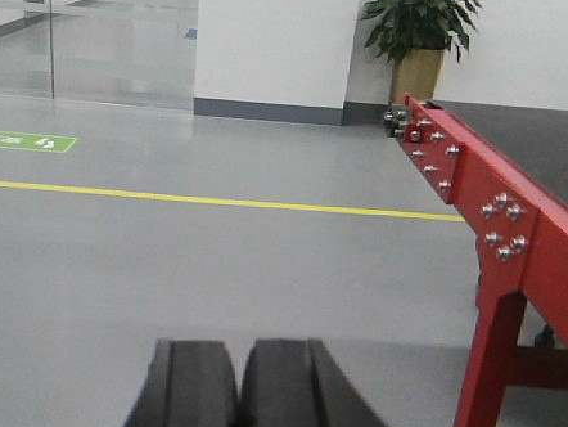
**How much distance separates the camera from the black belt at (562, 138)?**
1.0 meters

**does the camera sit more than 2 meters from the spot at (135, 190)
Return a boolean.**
true

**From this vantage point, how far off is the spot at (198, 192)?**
2.8 meters

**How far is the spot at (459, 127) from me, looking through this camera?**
1.0 meters

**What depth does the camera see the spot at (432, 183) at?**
1.0 meters

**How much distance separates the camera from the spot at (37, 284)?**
1.9 meters

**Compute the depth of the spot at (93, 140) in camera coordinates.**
3.3 meters

